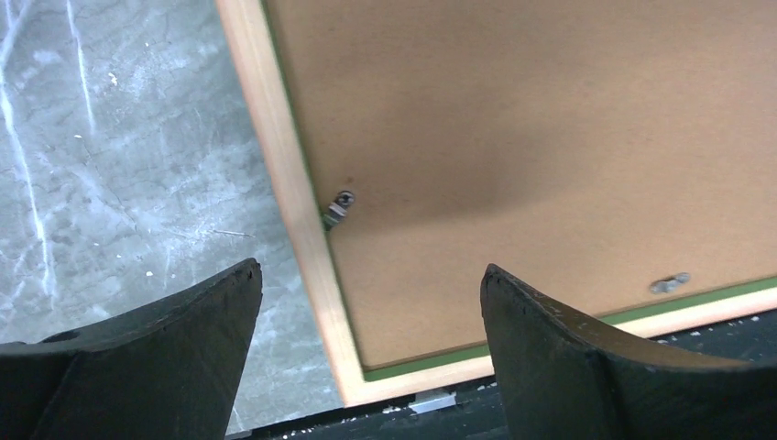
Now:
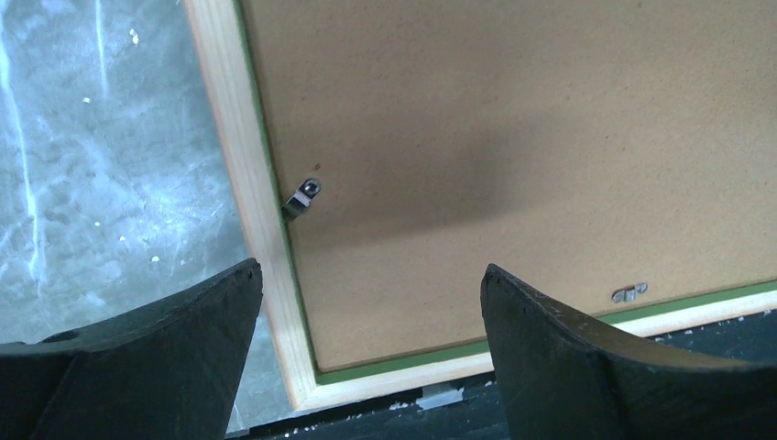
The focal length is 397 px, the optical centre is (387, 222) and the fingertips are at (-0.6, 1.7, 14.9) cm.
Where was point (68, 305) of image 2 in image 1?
[78, 317]
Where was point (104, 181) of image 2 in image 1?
[99, 206]
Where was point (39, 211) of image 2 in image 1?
[47, 234]
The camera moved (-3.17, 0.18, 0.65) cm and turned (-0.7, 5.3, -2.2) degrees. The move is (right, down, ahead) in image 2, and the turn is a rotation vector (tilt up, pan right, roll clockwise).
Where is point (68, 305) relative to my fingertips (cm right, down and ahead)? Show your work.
Match in image 1: (78, 317)
Lens distortion: small
Corrected for the turn = (78, 317) rotated by (0.7, -5.3, 2.2) degrees = (12, 306)
Parallax in x = 12 - 68 = -56 px
Pixels from centre = 12 - 387 = -375 px
Depth = (focal length * move right - pixels from centre * move ahead) / parallax = (397 * (-3.17) - (-375) * 0.65) / (-56) = (-1258.49 - (-243.75)) / (-56) = -1014.74 / (-56) = 18.1 cm
Right of the camera ≈ -14.8 cm
Down from the camera ≈ 3.9 cm
From the fingertips = (right, down, depth) - fingertips = (-14.8, 3.9, 18.1) - (-0.6, 1.7, 14.9) = (-14.2, 2.2, 3.2) cm
Would closing now pinch that exact spot? no
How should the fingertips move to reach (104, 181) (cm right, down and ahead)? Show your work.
Match in image 1: (99, 206)
Lens distortion: small
Corrected for the turn = (99, 206) rotated by (0.7, -5.3, 2.2) degrees = (40, 187)
Parallax in x = 40 - 104 = -64 px
Pixels from centre = 40 - 387 = -347 px
Depth = (focal length * move right - pixels from centre * move ahead) / parallax = (397 * (-3.17) - (-347) * 0.65) / (-64) = (-1258.49 - (-225.55)) / (-64) = -1032.94 / (-64) = 16.1 cm
Right of the camera = (x - centre x) * depth / focal length = (104 - 387) * 16.1 / 397 = -11.5 cm
Down from the camera = (y - centre y) * depth / focal length = (181 - 222) * 16.1 / 397 = -1.7 cm
From the fingertips = (right, down, depth) - fingertips = (-11.5, -1.7, 16.1) - (-0.6, 1.7, 14.9) = (-10.9, -3.4, 1.2) cm
Would closing now pinch that exact spot? no
